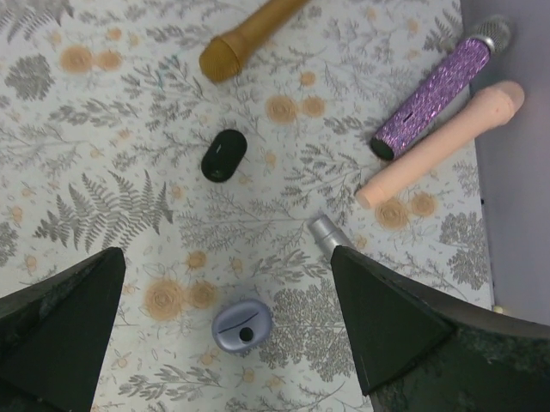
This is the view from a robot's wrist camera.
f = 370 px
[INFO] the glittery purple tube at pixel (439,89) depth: 435 millimetres.
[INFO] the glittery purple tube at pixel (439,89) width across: 37 millimetres.
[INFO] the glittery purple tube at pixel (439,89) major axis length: 189 millimetres.
